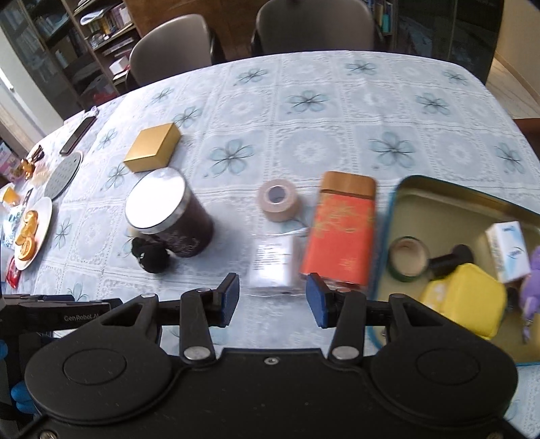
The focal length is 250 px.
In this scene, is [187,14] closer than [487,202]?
No

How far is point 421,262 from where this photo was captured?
0.775ft

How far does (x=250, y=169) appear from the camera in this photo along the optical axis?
364 millimetres

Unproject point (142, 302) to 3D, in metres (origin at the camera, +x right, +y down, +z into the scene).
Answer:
(-0.047, 0.029, 0.080)

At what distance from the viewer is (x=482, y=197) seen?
242 mm

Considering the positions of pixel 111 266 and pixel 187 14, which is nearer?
pixel 111 266

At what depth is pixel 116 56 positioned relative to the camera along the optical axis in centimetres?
140.2

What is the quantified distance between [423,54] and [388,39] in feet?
1.038

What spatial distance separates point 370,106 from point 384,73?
145mm

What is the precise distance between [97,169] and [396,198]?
1.913ft

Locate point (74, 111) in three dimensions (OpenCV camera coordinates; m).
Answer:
(-1.968, -1.091, 1.760)

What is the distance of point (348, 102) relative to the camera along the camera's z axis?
1.325ft

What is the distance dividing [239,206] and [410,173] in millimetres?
242

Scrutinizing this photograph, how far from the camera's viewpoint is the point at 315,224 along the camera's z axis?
0.234m

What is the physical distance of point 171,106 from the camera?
0.513 meters

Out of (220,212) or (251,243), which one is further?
(220,212)

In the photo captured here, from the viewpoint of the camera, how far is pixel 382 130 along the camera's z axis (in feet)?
1.168

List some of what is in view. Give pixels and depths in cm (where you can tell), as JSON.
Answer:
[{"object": "orange tin", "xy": [341, 236], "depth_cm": 22.2}, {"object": "yellow pouch", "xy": [462, 304], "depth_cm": 16.0}, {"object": "tissue pack", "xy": [510, 250]}, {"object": "white packet", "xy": [272, 263], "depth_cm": 25.9}, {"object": "purple plush", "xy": [533, 277]}, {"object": "gold tray", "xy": [439, 203], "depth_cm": 27.6}]
